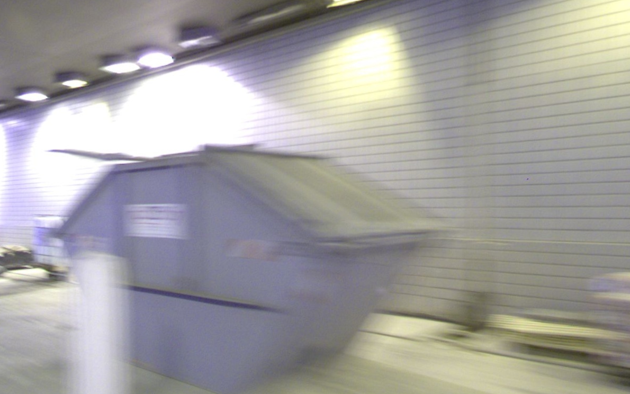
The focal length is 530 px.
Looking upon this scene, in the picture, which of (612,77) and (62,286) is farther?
(62,286)

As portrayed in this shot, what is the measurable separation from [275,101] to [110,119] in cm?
501

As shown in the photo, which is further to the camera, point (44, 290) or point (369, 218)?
point (44, 290)

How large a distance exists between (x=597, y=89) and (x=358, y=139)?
10.0 feet

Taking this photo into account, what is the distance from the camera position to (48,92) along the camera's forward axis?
1297 centimetres

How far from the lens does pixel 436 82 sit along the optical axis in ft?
23.0

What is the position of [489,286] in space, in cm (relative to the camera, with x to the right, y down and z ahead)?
(208, 103, 644)

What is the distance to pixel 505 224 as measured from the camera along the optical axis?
21.0ft

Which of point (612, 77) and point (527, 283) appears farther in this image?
point (527, 283)

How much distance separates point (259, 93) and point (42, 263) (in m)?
6.14

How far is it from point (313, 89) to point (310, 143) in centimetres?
81

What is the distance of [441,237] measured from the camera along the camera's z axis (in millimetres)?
4447

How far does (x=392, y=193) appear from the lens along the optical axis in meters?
4.93

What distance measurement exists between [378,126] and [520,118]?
192 centimetres

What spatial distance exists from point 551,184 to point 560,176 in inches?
4.6

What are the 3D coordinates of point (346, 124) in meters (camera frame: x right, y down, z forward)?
(0.46, -1.05, 7.86)

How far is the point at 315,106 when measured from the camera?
8231mm

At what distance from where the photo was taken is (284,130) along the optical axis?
863cm

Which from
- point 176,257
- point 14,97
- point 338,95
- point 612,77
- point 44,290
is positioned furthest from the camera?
point 14,97

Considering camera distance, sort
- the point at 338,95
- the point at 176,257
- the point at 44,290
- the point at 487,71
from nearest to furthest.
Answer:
the point at 176,257 → the point at 487,71 → the point at 338,95 → the point at 44,290

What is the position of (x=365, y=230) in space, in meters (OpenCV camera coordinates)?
(0.34, 0.22, 3.57)

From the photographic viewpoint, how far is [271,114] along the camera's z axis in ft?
28.7

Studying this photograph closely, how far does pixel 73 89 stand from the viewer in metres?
12.7
